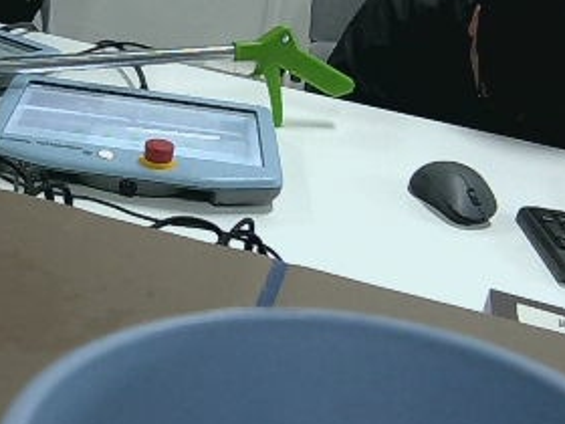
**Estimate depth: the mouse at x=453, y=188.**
About 97.9 cm.

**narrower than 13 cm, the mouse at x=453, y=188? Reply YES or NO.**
YES.

